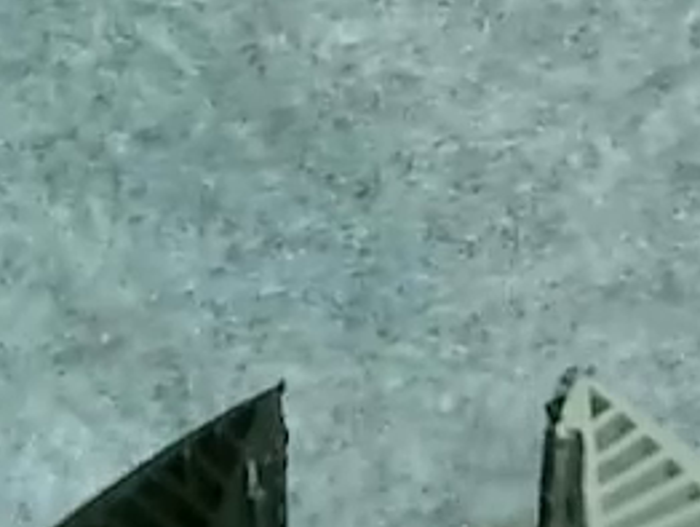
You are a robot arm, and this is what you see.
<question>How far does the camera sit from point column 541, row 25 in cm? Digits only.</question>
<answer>13.2</answer>
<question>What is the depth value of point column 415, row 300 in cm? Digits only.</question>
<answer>13.7</answer>
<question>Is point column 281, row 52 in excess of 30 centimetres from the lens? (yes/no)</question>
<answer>No.</answer>
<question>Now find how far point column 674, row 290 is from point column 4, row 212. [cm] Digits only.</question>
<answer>7.7</answer>
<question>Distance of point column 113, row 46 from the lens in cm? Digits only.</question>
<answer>13.5</answer>
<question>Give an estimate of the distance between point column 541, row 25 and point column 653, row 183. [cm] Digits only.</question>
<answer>2.2</answer>
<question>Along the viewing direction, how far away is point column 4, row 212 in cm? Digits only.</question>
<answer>13.9</answer>
